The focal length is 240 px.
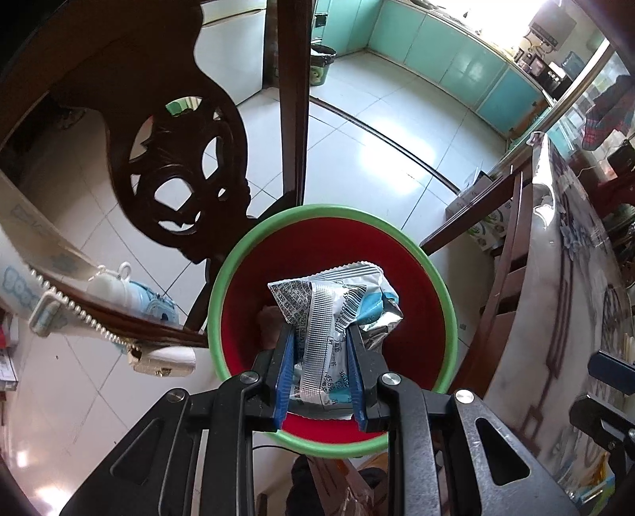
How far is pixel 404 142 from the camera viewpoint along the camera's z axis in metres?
1.27

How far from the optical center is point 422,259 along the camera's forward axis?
0.813 feet

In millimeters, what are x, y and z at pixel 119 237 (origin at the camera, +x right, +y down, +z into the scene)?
(-917, -141, 848)

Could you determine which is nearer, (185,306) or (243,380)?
(243,380)

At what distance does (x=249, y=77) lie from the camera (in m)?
1.07

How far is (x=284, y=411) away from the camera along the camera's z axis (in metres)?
0.08

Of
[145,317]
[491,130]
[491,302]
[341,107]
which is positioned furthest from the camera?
[491,130]

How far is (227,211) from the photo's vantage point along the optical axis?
0.979ft

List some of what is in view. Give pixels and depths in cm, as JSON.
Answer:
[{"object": "crumpled foil snack wrapper", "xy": [335, 314], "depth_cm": 11.2}]

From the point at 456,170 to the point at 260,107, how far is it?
1261 mm

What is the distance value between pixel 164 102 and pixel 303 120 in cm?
20.7

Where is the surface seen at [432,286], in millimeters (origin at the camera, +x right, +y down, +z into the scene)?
(122, 20, 241)

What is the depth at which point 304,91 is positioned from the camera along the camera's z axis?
0.846 ft

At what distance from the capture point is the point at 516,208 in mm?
373

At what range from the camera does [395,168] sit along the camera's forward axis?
1174mm

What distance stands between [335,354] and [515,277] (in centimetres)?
33.2

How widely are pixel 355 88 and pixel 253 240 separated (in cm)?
178.9

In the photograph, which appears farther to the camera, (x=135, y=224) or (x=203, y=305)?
(x=203, y=305)
